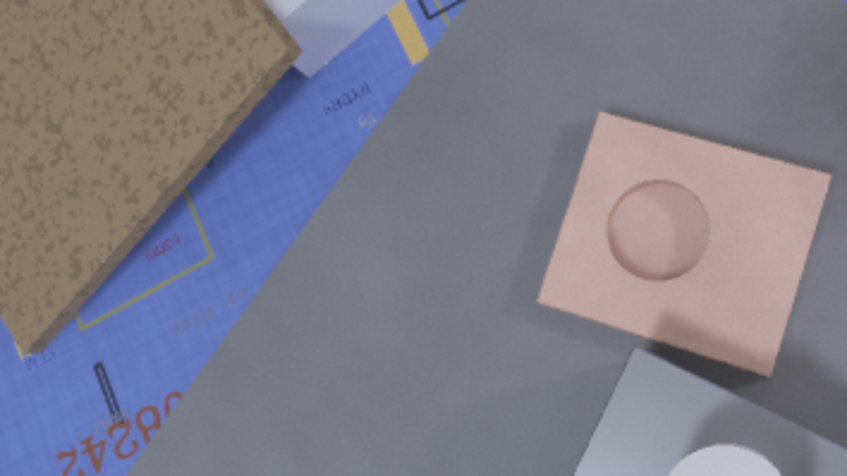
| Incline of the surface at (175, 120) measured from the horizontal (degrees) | 17 deg |
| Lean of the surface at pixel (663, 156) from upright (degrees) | 90 deg |
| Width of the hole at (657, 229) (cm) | 3cm |
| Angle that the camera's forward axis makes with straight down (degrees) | 19 deg |
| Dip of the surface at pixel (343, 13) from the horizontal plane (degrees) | 90 deg |
